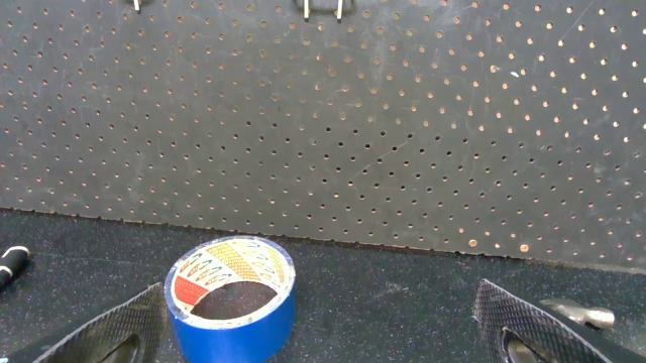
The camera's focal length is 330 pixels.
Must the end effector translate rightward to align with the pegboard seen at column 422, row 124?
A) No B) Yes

B

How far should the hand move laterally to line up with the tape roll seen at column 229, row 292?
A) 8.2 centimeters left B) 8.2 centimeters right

A

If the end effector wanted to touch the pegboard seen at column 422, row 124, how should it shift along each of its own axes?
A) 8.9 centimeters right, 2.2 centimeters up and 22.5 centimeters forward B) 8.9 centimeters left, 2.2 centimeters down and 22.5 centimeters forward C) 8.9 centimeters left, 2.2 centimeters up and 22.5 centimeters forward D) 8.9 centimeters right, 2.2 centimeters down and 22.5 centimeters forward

D

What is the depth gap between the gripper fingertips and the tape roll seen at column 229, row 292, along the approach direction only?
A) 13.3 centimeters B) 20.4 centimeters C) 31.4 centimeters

A

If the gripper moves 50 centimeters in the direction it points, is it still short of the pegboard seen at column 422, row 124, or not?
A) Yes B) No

B

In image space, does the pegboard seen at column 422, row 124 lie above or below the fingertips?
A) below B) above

B

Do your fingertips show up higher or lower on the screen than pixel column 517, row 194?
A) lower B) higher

A

